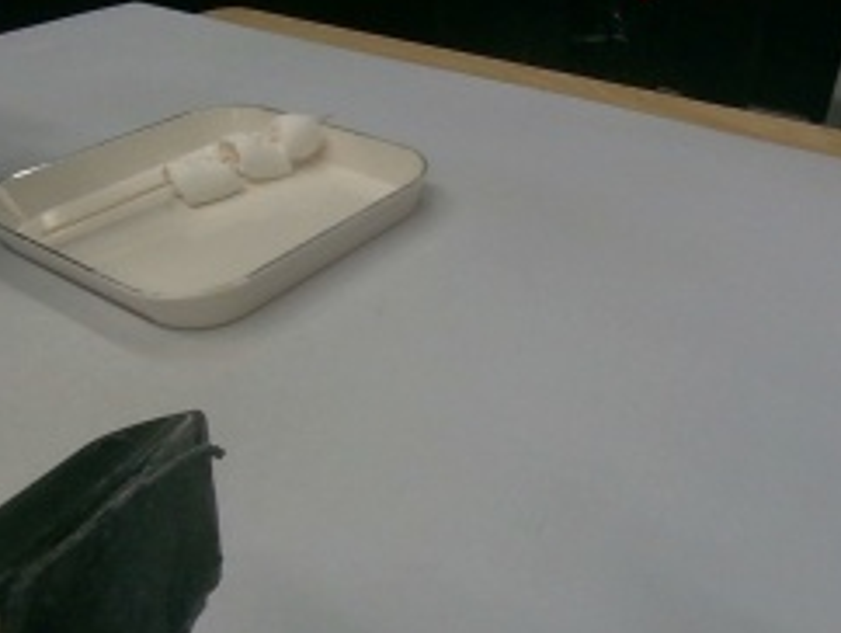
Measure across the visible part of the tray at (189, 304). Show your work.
True size ≈ 15.7 cm
Edge pixels: (56, 272), (398, 145)
Size in the image = √((398 − 56)² + (272 − 145)²) = 365 px
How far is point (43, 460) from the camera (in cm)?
22.2
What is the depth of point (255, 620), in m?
0.18
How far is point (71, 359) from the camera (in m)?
0.26
